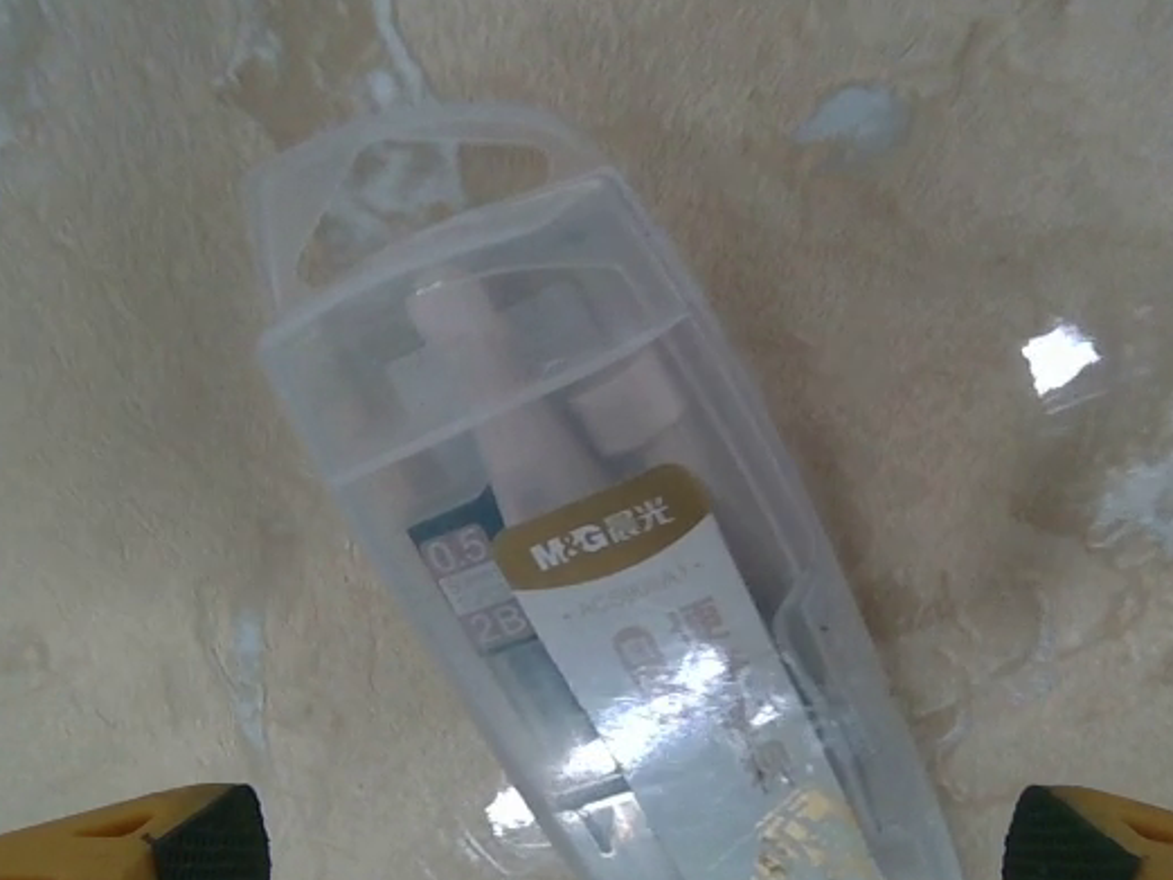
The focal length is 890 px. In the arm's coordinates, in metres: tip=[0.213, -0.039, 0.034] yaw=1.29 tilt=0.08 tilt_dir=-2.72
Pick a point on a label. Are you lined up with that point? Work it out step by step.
Label: at (690, 739)
Spot straight below the gripper: (637, 781)
Error right in the picture ≈ 0.007 m
Error up in the picture ≈ 0.006 m
Picture right, in the arm's axes = (cos(yaw), sin(yaw)) = (cos(1.29), sin(1.29)) = (0.277, 0.961)
Picture up, in the arm's axes = (-sin(yaw), cos(yaw)) = (-0.961, 0.277)
Move = error right × picture right + error up × picture up = 0.007 × (0.277, 0.961) + 0.006 × (-0.961, 0.277) = (-0.004, 0.008) m
Goal = tip + move = (0.213, -0.039) + (-0.004, 0.008) = (0.209, -0.031) m
Distance to move = √((-0.004)² + 0.008²) = 0.009 m
Lined up (within 0.02 m)? 0.009 < 0.02, so yes
